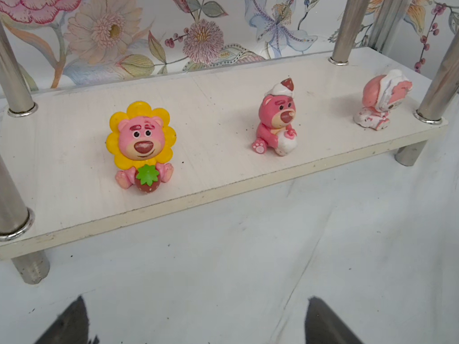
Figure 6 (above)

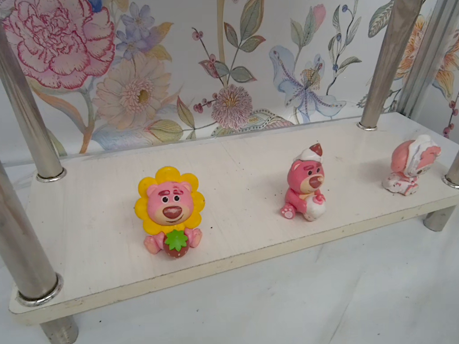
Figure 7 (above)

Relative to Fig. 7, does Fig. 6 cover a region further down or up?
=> Down.
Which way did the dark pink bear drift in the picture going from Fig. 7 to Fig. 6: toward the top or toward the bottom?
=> Toward the top.
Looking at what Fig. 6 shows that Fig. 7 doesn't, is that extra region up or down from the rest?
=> Down.
